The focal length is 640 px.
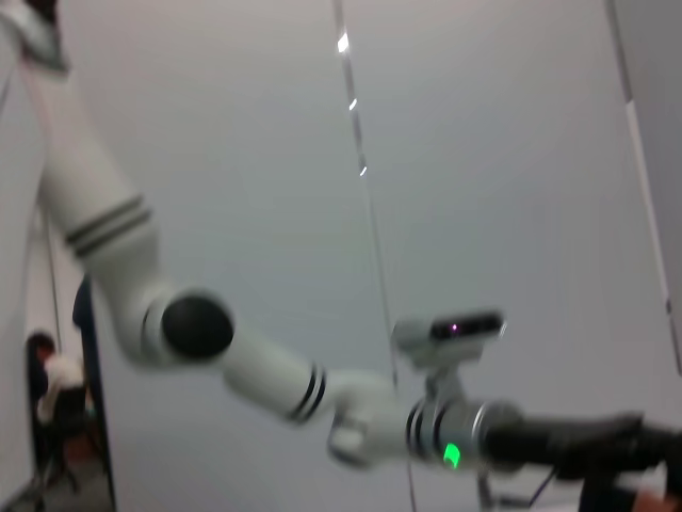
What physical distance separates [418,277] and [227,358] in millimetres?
415

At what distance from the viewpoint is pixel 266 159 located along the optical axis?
0.915 meters

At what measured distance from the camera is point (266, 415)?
2.936ft

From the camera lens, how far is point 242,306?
2.959 feet

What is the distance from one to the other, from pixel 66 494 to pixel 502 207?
12.098 feet

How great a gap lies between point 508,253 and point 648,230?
0.205 m

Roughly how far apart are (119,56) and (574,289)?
0.725 meters

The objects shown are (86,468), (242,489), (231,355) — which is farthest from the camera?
(86,468)

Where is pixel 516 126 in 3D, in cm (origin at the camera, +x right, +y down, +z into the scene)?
(24.3, -19.0, 93.8)

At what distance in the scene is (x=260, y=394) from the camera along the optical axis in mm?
579

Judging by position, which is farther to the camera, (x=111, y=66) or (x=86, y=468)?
(x=86, y=468)

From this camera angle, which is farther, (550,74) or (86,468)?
(86,468)

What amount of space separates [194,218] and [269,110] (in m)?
0.186

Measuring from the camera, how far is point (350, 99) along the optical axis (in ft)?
3.043

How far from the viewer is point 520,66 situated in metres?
0.945

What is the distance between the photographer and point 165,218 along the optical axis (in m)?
0.904

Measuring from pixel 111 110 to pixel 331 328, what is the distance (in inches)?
17.08

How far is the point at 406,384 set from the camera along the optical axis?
0.905 meters

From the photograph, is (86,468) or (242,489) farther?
(86,468)

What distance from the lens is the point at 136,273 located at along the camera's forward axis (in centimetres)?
54.0

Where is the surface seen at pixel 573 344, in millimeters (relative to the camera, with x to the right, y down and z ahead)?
(321, 123, 925)

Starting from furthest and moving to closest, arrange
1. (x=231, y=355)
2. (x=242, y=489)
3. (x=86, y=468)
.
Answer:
1. (x=86, y=468)
2. (x=242, y=489)
3. (x=231, y=355)

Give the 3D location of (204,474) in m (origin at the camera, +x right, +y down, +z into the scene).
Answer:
(-0.196, 0.295, 0.886)
